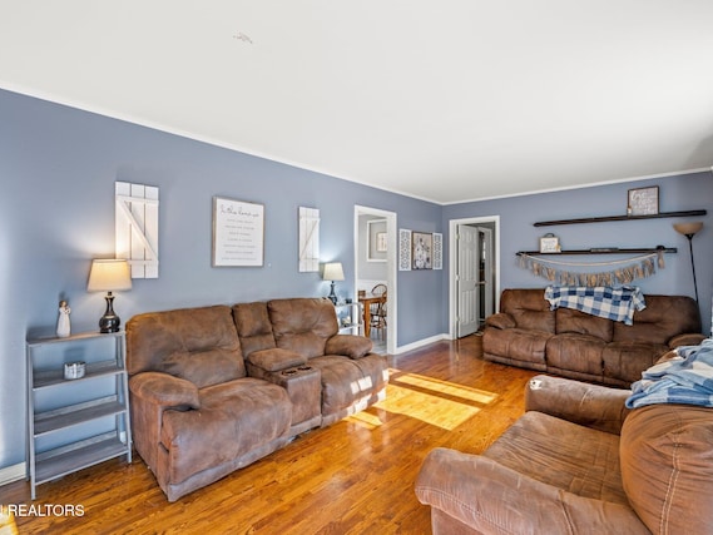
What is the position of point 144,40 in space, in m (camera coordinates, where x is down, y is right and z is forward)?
(-1.14, -1.06, 1.84)

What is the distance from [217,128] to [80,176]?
1.02 m

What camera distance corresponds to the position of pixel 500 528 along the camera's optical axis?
3.79 feet

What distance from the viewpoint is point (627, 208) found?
176 inches

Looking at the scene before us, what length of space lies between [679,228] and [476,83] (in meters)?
3.57

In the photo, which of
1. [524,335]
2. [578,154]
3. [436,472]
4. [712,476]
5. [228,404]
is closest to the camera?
[712,476]

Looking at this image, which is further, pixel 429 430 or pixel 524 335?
pixel 524 335

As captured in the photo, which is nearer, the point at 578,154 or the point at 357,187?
the point at 578,154

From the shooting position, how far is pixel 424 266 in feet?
18.9

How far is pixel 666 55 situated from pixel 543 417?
82.2 inches

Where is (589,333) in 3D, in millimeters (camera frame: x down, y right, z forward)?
(824, 2900, 4277)

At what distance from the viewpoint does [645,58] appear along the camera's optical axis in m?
1.87

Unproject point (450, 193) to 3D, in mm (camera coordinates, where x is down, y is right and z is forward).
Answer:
(-1144, 1464, 5426)

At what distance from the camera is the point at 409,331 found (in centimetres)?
548

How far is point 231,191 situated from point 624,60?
10.1 feet

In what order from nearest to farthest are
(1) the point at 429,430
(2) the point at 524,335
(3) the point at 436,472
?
(3) the point at 436,472 < (1) the point at 429,430 < (2) the point at 524,335

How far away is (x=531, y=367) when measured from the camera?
4.38 meters

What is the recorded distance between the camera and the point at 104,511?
202 centimetres

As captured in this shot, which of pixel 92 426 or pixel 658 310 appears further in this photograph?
pixel 658 310

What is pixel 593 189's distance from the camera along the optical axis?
4726mm

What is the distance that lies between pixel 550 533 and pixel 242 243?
310 centimetres

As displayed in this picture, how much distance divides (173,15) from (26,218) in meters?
1.69

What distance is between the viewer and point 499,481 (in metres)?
1.23
